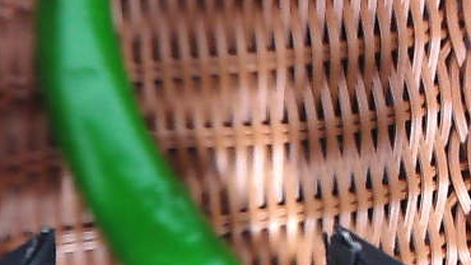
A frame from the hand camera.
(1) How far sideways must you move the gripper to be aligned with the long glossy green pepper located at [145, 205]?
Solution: Left by 0.011 m.
